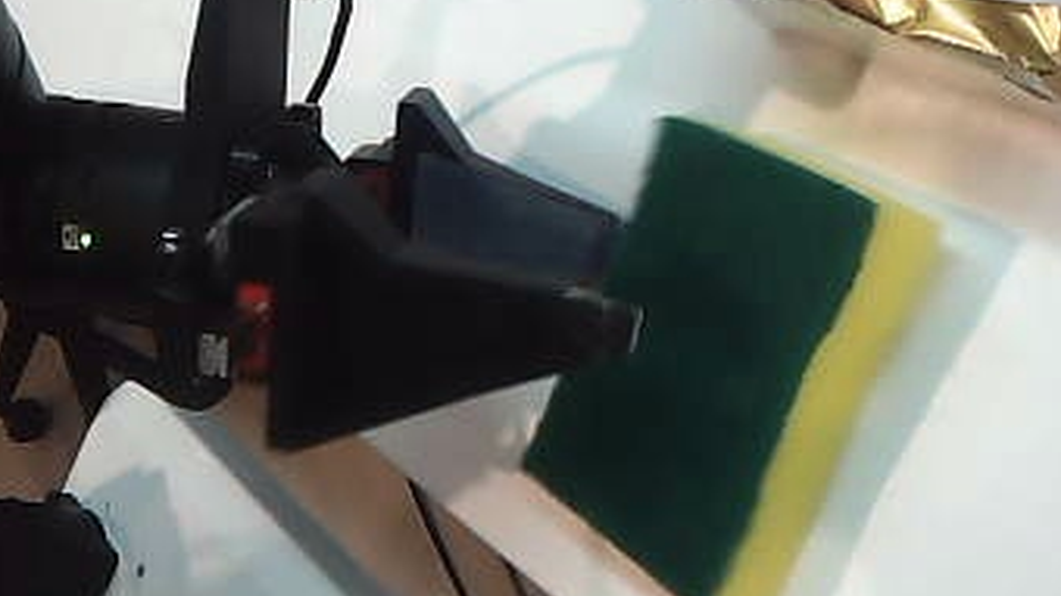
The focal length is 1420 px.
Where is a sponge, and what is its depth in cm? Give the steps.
Pixel: (778, 279)
Endpoints: (643, 567), (808, 169)
Size in the image = √((808 - 643)² + (567 - 169)²) = 431 px
Physical size ≈ 10.0 cm
Depth = focal length × physical size / size in the image = 1420 × 10.0 / 431 = 32.9 cm
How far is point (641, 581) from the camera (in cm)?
37.1
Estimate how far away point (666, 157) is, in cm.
35.3
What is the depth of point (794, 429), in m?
0.316
